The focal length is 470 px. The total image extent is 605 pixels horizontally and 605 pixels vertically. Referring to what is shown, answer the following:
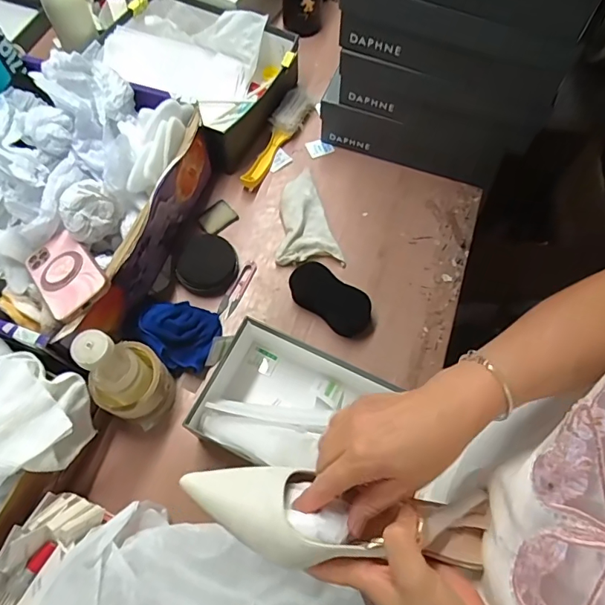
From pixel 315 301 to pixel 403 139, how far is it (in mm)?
308

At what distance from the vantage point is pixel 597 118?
3.619ft

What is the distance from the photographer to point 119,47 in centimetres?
82.5

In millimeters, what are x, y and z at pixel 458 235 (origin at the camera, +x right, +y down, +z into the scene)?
(249, -108, 754)

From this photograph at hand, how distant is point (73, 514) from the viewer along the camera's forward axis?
19.99 inches

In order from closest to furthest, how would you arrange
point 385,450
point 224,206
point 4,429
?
point 385,450, point 4,429, point 224,206

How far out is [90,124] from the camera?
24.41 inches

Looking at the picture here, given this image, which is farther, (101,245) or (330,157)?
(330,157)

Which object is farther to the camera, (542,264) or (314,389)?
(542,264)

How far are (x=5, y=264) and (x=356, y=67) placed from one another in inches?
21.44

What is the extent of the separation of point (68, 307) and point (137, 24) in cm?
57.5

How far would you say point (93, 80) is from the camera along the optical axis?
0.63 metres

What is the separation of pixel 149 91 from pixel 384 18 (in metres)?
0.34

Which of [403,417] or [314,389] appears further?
[314,389]

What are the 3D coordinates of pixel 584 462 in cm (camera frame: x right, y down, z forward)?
(16.4, 9.3, 27.3)

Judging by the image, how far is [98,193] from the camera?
59.2 centimetres

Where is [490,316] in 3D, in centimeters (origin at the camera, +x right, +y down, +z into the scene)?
(53.3, 4.1, 133.4)

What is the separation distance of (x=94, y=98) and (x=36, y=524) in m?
0.52

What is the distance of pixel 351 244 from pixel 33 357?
46.4 centimetres

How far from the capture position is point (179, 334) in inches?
25.14

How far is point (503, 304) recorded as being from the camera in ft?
4.20

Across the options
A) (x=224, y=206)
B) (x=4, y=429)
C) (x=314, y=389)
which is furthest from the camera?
(x=224, y=206)

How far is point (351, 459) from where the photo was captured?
331 mm
